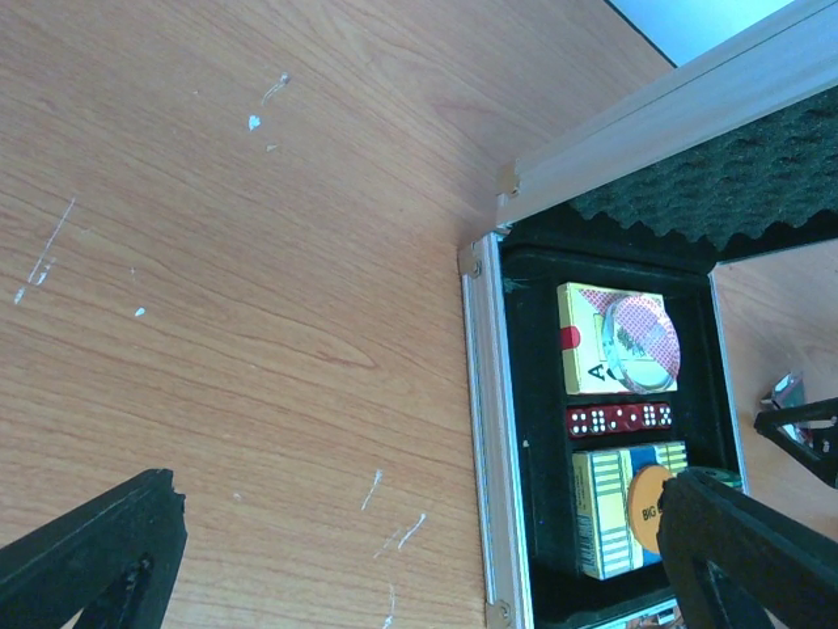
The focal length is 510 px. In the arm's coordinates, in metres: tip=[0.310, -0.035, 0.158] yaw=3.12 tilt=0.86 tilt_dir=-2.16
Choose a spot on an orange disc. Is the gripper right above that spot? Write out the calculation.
Orange disc: at (647, 485)
Where the gripper would land: (240, 474)
Offset right in the image: about 0.220 m
Offset up in the image: about -0.009 m
Image right, in the arm's axes = (cos(yaw), sin(yaw)) = (cos(3.12), sin(3.12)) = (-1.000, 0.022)
Image up, in the arm's axes = (-sin(yaw), cos(yaw)) = (-0.022, -1.000)
Move = offset right * image right + offset up * image up = 0.220 * (-1.000, 0.022) + (-0.009) * (-0.022, -1.000) = (-0.220, 0.014) m
Goal = tip + move = (0.310, -0.035) + (-0.220, 0.014) = (0.090, -0.021) m
Distance to move = sqrt((-0.220)^2 + 0.014^2) = 0.220 m
Lined up (within 0.02 m)? 0.220 >= 0.02, so no
